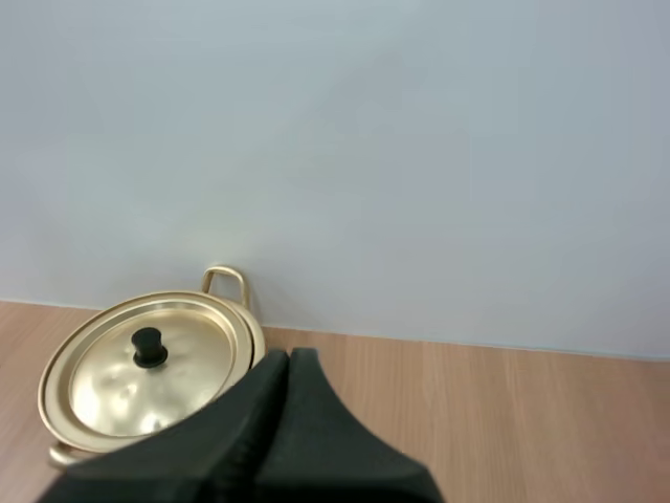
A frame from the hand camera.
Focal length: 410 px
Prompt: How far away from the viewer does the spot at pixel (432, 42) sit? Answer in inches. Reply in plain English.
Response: The spot at pixel (432, 42) has a depth from the camera of 10.0 inches.

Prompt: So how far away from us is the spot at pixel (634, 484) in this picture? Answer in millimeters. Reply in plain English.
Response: Seen from the camera, the spot at pixel (634, 484) lies at a depth of 321 millimeters.

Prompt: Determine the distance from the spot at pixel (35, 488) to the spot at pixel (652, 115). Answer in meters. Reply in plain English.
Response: Taking depth into account, the spot at pixel (35, 488) and the spot at pixel (652, 115) are 0.553 meters apart.

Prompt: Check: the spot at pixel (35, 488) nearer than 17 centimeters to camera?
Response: no

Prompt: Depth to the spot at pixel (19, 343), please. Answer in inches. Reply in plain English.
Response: Relative to the camera, the spot at pixel (19, 343) sits at a depth of 18.6 inches.

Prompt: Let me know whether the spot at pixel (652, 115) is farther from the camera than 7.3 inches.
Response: yes

